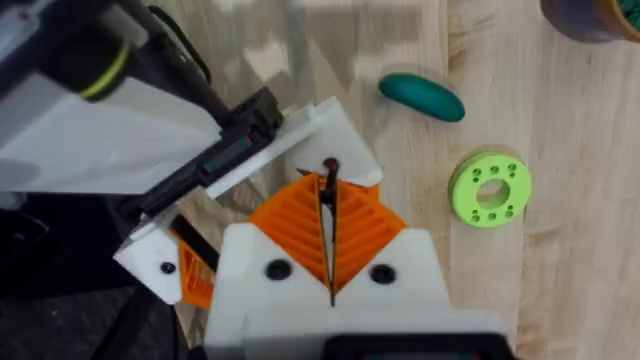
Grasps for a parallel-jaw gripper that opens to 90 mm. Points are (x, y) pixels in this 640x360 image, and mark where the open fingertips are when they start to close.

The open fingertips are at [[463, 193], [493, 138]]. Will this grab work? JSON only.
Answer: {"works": false, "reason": "finger_hits_object"}

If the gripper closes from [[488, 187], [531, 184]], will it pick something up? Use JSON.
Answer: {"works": true}

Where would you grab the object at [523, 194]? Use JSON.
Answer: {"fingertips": [[488, 183], [522, 152]]}

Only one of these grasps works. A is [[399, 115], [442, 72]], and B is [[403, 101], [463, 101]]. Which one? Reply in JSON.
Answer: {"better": "A", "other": "finger_hits_object"}

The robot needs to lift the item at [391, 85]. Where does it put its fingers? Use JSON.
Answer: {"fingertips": [[408, 117], [433, 69]]}

